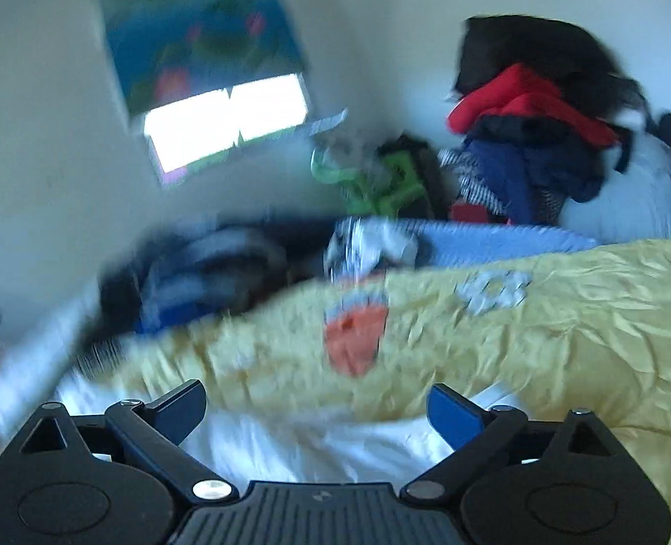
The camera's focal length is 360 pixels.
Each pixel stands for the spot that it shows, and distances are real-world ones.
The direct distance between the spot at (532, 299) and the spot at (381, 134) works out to 2412mm.
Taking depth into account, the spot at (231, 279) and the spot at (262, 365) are 207mm apart.
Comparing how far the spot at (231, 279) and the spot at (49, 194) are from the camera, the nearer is the spot at (231, 279).
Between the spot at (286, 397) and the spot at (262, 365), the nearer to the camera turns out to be the spot at (286, 397).
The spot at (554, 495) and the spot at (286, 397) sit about 330mm from each other.
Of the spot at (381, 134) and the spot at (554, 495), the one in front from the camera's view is the spot at (554, 495).
